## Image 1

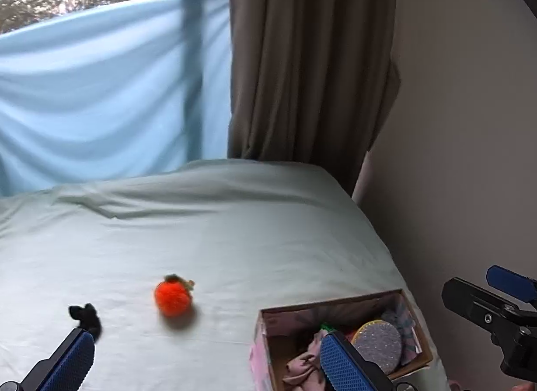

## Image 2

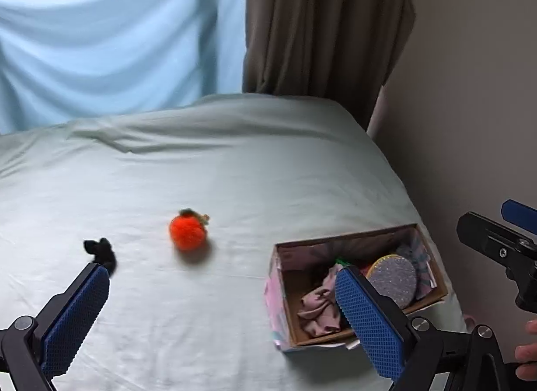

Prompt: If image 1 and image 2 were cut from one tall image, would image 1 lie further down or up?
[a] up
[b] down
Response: [a]

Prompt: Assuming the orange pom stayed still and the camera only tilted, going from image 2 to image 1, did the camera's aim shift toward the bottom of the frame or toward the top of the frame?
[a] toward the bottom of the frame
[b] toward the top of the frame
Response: [b]

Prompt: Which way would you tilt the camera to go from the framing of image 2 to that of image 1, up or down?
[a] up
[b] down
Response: [a]

